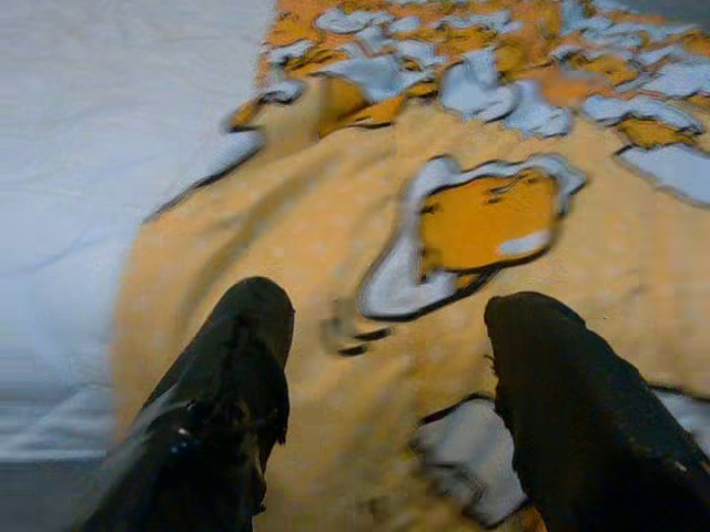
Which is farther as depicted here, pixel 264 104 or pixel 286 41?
pixel 286 41

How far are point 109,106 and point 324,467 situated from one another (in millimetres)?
479

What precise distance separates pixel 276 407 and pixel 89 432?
324mm

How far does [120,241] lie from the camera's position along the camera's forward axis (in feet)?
1.199

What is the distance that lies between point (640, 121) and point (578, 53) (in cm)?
29.2

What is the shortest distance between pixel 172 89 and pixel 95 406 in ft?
1.380

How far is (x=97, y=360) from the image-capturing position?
0.322 meters

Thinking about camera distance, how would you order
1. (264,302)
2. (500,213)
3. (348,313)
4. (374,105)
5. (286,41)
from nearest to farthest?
(264,302) → (348,313) → (500,213) → (374,105) → (286,41)

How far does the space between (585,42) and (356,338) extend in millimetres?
806

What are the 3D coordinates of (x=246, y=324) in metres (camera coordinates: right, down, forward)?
(-0.019, 0.012, 0.080)

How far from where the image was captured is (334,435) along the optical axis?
30.4 centimetres

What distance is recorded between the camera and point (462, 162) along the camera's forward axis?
424mm

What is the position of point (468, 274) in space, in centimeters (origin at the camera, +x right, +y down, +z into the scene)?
(8.4, 1.2, 33.0)

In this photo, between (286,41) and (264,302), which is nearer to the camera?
(264,302)

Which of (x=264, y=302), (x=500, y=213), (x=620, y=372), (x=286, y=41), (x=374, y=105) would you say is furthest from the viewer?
(x=286, y=41)

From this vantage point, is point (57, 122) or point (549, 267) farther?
point (57, 122)

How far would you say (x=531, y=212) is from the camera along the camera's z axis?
37.6 centimetres

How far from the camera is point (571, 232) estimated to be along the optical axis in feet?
1.207

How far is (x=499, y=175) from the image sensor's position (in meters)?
0.415

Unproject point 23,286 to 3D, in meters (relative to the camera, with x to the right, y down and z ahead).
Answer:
(-0.247, 0.021, 0.336)

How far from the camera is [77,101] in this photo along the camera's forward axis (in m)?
0.542

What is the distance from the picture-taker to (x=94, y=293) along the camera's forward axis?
0.334 m

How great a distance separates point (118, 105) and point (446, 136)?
39.1 centimetres
